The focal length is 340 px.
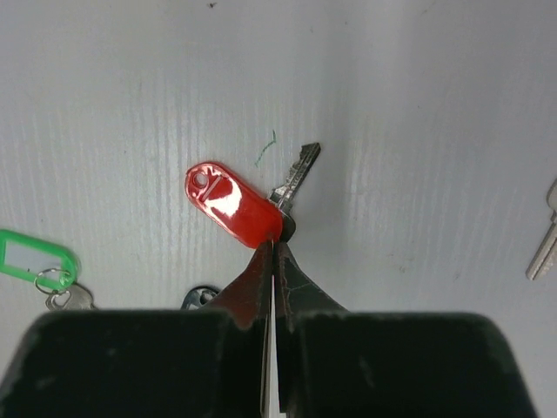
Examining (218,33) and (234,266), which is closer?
(218,33)

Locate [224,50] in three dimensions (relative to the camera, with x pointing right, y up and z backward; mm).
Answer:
(-21, 63, -134)

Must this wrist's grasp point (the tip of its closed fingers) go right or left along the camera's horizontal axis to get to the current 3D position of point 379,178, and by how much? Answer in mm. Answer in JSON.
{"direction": "right", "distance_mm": 45}

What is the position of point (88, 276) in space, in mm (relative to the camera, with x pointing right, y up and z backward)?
(-96, -34, -171)

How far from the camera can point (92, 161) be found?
0.498 ft

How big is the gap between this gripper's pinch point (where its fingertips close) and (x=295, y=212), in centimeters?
1.9

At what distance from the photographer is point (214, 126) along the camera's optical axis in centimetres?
14.3

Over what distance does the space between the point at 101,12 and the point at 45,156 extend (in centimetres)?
6.7

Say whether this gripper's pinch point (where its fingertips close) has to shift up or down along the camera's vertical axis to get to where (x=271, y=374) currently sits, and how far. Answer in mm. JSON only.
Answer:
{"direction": "down", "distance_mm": 17}

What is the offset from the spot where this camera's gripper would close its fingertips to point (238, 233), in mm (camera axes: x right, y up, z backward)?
(-17, 6, -5)

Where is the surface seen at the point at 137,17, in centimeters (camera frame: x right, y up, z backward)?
(-5.5, 7.5, -13.2)

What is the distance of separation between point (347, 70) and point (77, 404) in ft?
0.441

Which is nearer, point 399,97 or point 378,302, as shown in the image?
point 399,97

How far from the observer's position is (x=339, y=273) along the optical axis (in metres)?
0.161

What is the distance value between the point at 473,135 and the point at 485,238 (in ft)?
0.154

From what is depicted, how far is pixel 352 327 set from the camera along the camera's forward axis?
0.033 m

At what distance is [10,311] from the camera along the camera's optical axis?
7.11 inches

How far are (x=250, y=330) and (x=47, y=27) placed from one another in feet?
0.515

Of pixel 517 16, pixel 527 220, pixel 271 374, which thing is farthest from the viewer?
pixel 527 220

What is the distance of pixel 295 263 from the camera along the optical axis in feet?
0.377

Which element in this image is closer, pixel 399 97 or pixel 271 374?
pixel 271 374

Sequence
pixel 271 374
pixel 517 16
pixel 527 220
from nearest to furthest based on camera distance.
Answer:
pixel 271 374 < pixel 517 16 < pixel 527 220

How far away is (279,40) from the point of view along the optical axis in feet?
0.432

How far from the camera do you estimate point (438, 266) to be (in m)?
0.157

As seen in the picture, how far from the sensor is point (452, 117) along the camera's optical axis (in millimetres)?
136

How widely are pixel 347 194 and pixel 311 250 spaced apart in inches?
1.22

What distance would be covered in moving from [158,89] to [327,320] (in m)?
0.134
